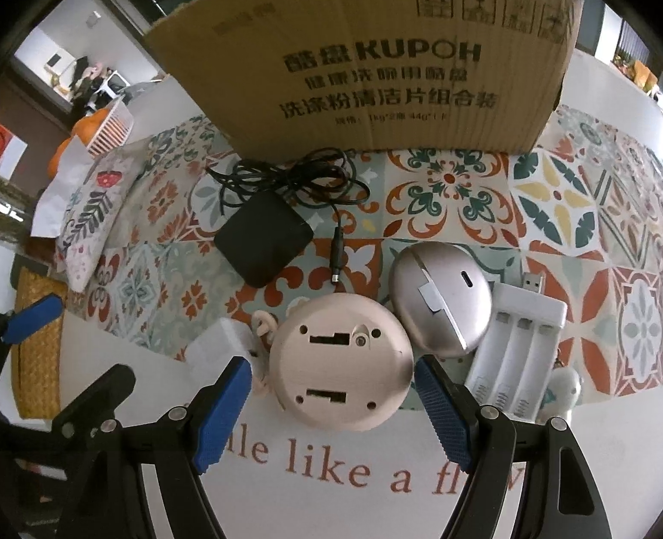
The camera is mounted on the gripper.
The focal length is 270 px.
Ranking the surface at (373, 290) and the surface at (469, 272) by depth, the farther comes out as the surface at (373, 290).
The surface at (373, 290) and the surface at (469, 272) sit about 2.3 inches from each other.
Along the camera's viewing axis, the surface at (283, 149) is 7.1 inches out.
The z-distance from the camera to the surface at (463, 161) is 6.5 inches.
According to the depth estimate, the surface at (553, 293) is 4.9 inches from the camera.
